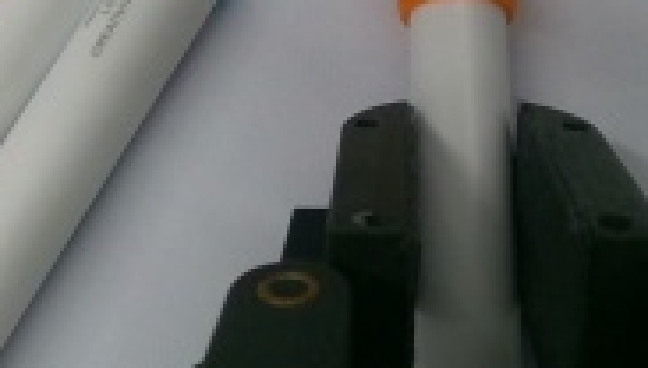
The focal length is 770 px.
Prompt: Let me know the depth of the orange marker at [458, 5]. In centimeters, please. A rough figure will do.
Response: 9cm.

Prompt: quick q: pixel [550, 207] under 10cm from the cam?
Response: Yes.

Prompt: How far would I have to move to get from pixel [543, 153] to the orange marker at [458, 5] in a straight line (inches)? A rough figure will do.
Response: 1in.

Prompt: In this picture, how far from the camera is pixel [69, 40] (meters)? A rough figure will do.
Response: 0.12m.

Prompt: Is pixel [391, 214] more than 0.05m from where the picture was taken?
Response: Yes.

